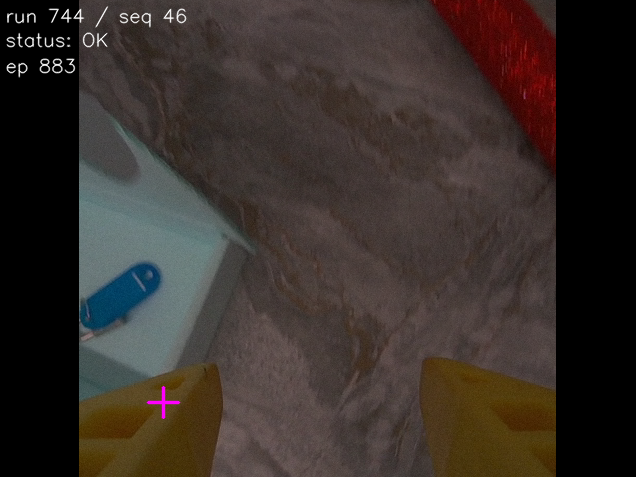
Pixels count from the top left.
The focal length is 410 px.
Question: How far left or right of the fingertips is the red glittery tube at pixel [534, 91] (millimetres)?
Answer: Right: 113 millimeters

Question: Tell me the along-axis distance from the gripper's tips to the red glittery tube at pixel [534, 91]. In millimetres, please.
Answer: About 150 millimeters

